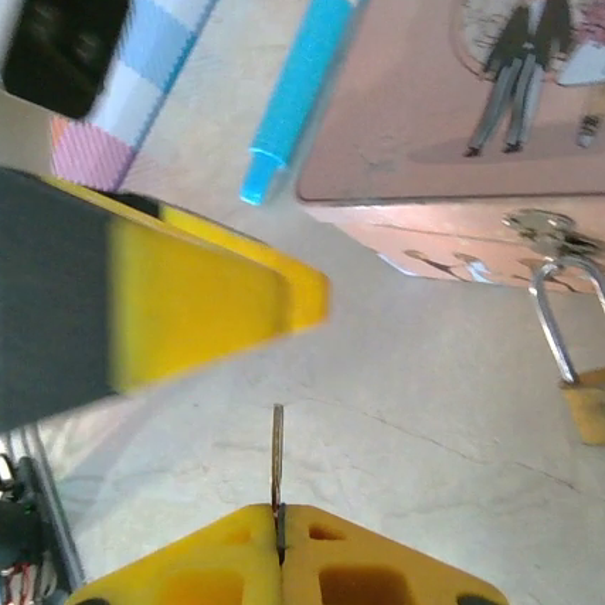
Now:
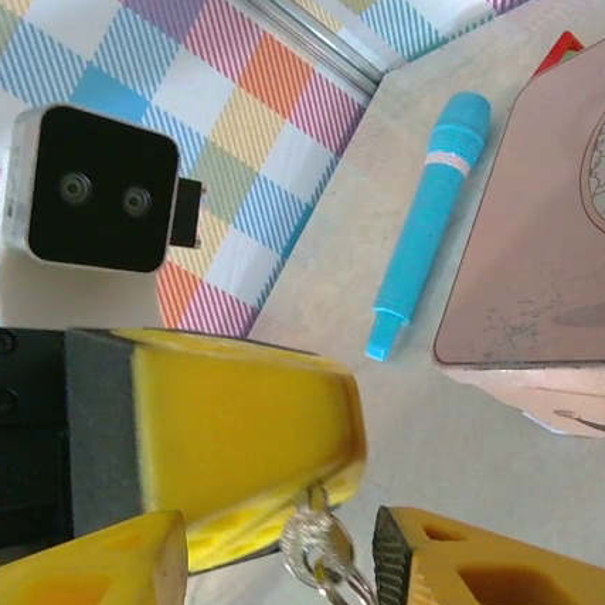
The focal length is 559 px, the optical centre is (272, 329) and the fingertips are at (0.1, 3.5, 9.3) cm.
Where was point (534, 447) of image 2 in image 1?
[388, 288]
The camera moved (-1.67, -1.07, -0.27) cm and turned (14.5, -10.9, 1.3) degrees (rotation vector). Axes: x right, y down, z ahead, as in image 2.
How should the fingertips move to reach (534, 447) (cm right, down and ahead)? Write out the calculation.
Match in image 1: (388, 288)
Lens distortion: small, but there's too little parallax to triangulate reliably
Estimated depth: about 30.0 cm
Right of the camera: about 14.2 cm
Down from the camera: about 6.4 cm
Offset = (right, down, depth) - fingertips = (14.2, 6.4, 30.0) - (0.1, 3.5, 9.3) = (14.1, 2.9, 20.7) cm
If I closed now, would that point be between the fingertips? no
